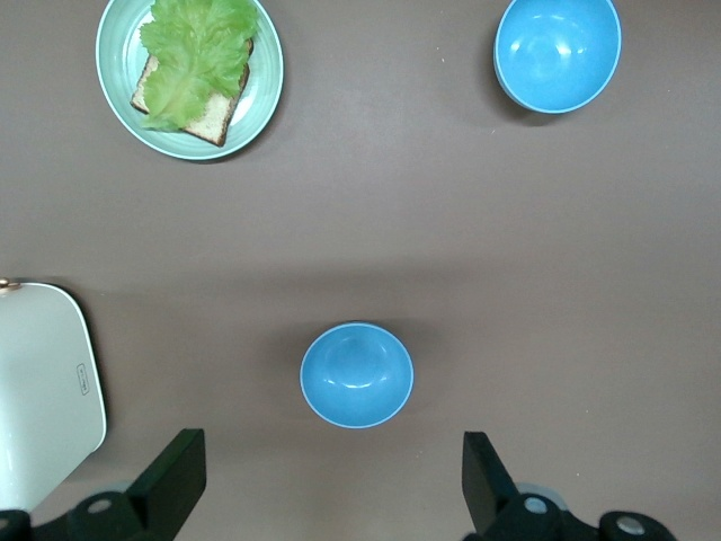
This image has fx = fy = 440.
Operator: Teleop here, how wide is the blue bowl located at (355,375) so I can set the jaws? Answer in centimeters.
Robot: 13.6
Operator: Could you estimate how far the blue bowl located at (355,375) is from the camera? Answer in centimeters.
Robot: 56.4
